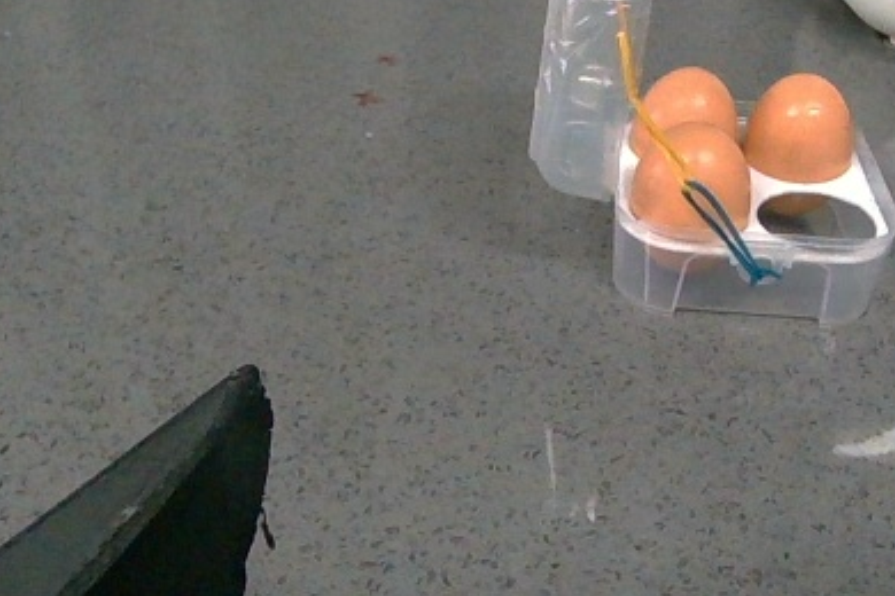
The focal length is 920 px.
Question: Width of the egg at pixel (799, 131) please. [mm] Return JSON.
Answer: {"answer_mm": 38}

